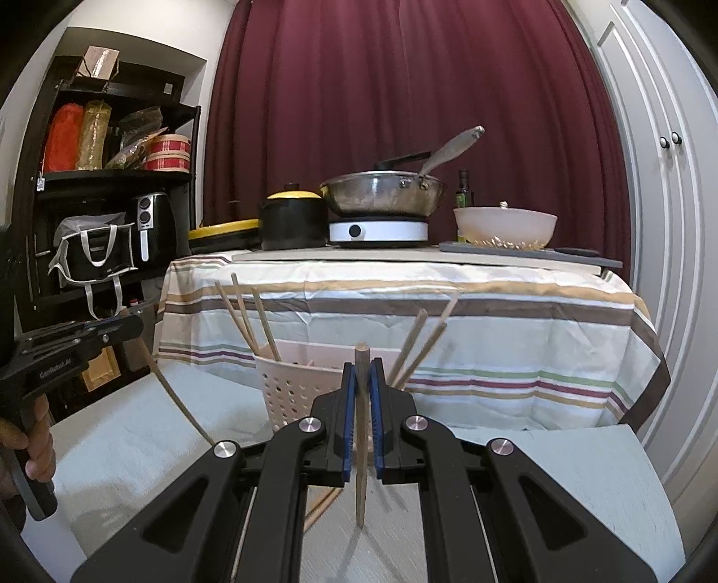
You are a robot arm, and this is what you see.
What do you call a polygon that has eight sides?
An octagon

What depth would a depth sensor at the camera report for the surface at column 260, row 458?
6.8 cm

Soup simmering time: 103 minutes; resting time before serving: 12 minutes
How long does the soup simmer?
103 minutes

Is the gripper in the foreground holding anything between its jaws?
Yes, it has a wooden stick between its jaws.

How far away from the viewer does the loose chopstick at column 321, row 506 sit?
24.9 cm

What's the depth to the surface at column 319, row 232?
78.0 cm

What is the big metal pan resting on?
The metal pan is resting on a white portable stove.

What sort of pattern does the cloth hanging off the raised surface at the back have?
Horizontal stripes

